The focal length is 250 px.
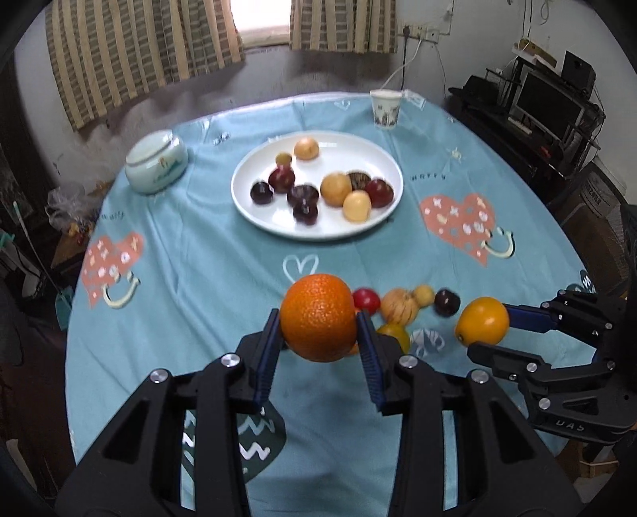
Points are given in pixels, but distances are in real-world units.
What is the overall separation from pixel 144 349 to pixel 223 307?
118 millimetres

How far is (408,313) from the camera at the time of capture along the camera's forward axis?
0.225 m

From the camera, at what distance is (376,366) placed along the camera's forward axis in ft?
0.254

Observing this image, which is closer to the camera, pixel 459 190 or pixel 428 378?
pixel 428 378

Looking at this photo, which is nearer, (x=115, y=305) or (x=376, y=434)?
(x=376, y=434)

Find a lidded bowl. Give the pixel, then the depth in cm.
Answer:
(156, 162), 34.3 cm

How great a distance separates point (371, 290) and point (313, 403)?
0.130 meters

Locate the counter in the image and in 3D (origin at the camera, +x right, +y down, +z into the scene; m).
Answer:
(191,286), at (-0.157, 0.043, 0.272)

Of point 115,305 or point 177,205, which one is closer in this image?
point 115,305

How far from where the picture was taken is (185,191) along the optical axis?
14.81 inches

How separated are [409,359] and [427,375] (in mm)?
10

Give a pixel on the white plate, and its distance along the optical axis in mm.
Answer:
(255, 207), 337 mm

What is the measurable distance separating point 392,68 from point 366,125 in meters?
0.798

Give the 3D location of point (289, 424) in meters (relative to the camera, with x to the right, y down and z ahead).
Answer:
(-0.028, 0.162, 0.187)

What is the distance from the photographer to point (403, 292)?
241 mm

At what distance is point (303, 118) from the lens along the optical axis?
1.667 ft

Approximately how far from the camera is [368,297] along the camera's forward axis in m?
0.243

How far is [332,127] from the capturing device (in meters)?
0.481

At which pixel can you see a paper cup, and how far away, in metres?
(385, 107), 0.444 metres

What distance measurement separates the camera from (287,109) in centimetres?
53.9

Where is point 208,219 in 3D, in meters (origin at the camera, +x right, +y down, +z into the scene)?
(-0.163, -0.049, 0.333)
